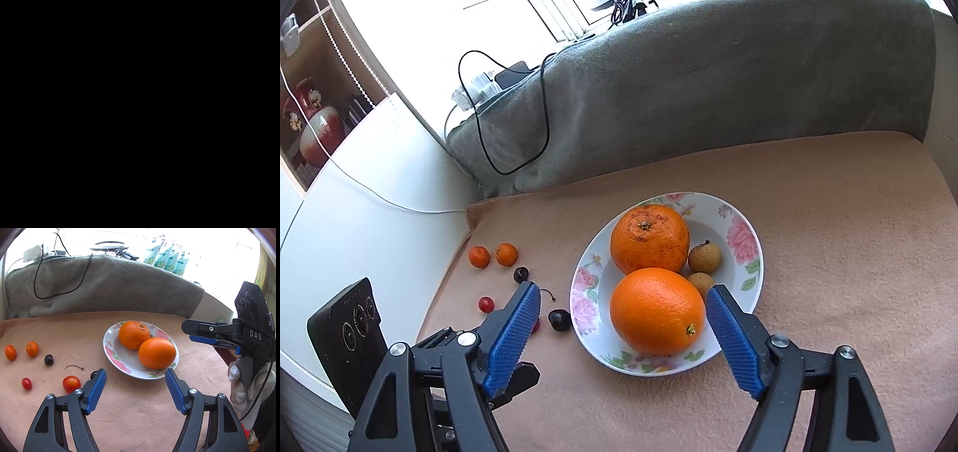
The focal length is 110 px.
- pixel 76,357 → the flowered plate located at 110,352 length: 8 cm
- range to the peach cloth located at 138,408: 16 cm
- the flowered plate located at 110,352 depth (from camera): 21 cm
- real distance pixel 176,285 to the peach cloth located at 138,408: 40 cm
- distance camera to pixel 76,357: 20 cm
